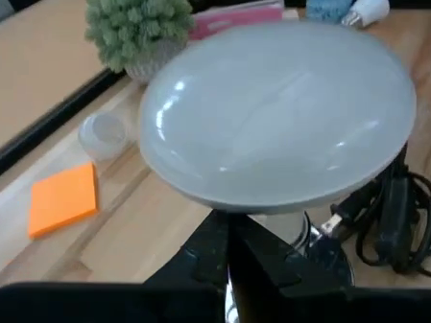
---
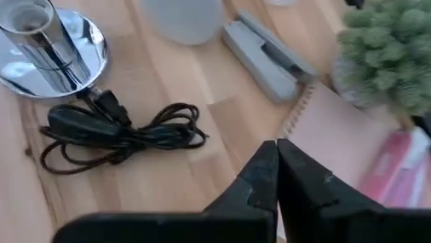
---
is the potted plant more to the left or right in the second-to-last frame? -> left
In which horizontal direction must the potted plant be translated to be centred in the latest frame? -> left
